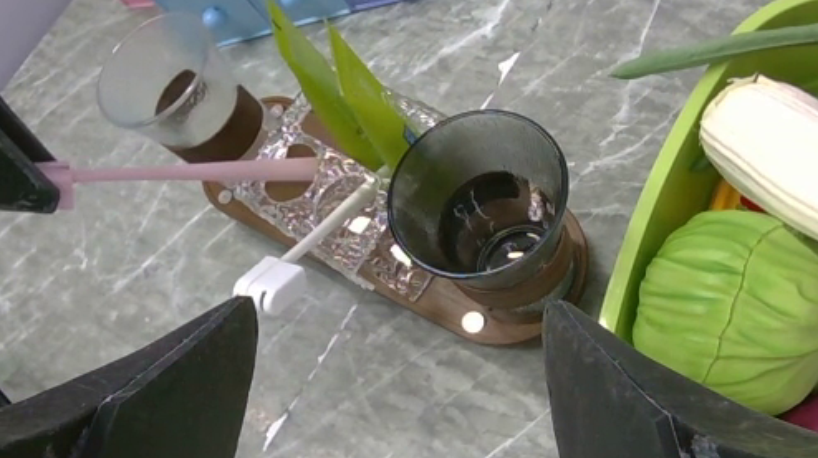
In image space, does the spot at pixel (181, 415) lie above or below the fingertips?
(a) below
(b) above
(a)
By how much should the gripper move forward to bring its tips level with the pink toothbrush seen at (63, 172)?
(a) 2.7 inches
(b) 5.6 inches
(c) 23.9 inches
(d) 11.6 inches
(b)
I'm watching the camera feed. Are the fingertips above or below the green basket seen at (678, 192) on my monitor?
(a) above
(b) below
(b)
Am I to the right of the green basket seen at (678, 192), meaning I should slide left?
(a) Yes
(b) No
(b)
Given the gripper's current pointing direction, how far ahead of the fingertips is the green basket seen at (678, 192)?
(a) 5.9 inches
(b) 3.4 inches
(a)
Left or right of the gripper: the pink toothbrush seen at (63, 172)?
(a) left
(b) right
(a)
